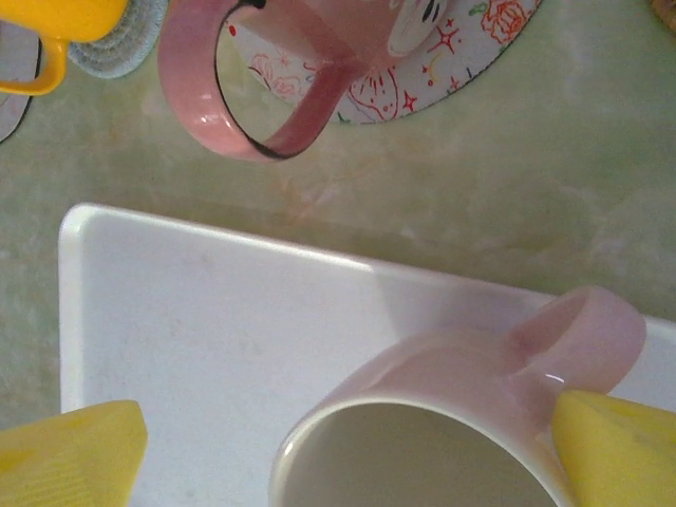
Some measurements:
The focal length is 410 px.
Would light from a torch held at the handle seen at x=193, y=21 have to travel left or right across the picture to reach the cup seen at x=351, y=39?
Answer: right
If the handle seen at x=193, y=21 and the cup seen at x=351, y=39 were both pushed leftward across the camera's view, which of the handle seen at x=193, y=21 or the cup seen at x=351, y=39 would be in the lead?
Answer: the handle
